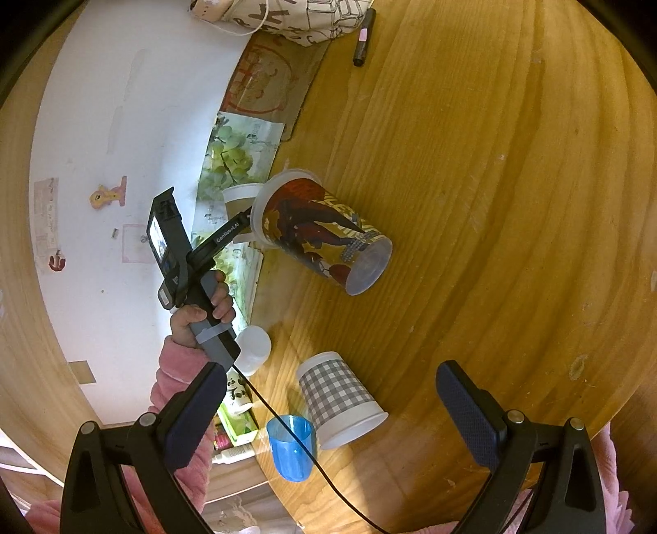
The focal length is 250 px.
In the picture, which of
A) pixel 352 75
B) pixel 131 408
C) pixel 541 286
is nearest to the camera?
pixel 541 286

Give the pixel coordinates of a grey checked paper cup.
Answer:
(340, 398)

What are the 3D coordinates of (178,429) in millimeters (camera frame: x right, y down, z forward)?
(-52, 47, 64)

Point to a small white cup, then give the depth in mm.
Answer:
[253,344], 375 mm

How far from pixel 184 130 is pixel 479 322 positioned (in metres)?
0.445

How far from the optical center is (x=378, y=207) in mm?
221

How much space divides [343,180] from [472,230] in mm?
149

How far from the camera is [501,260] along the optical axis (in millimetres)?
144

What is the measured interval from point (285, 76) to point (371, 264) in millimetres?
376

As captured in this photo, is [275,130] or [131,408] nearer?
[275,130]

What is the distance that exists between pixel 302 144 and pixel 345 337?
257 mm

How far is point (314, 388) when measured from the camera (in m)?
0.223

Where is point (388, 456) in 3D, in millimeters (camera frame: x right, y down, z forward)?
(61, 182, 229)

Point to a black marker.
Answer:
[365,37]

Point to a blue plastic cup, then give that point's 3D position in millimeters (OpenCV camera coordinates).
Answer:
[292,445], at (-54, 210, 295)

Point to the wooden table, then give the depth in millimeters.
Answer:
[492,205], 144 millimeters

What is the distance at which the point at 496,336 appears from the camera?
0.150 meters

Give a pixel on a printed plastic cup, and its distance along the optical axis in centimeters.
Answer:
(324, 234), 18.9 centimeters

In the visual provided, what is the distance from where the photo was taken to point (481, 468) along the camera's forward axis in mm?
150

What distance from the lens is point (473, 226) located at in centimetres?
15.8

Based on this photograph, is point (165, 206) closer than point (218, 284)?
Yes

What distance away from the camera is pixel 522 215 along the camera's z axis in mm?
129

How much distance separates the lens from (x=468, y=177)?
0.155 metres
